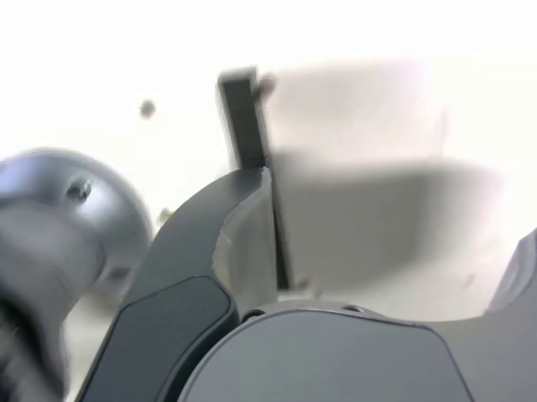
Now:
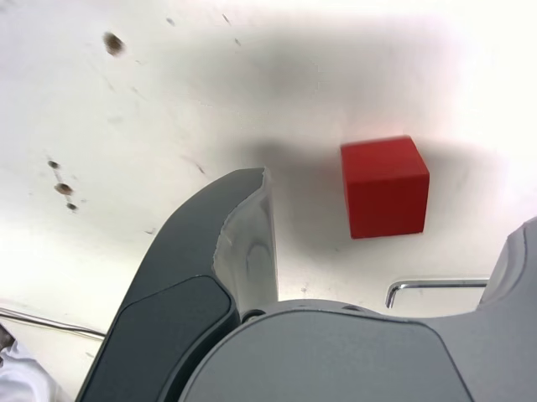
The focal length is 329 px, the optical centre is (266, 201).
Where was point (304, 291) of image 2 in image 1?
out of view
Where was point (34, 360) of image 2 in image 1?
out of view
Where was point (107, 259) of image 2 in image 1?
out of view
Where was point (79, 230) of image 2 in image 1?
out of view
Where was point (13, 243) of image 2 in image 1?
out of view
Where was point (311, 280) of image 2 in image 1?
out of view
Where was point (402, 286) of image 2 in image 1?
out of view
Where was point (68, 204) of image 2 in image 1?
out of view
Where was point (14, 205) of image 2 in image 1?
out of view
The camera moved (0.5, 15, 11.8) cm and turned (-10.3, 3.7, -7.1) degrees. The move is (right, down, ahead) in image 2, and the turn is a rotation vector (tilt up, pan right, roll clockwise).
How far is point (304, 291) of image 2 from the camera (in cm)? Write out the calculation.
In image 1: out of view, so can't triangulate
Depth ≈ 28.2 cm
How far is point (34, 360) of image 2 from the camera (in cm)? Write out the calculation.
In image 1: out of view, so can't triangulate
Depth ≈ 43.6 cm
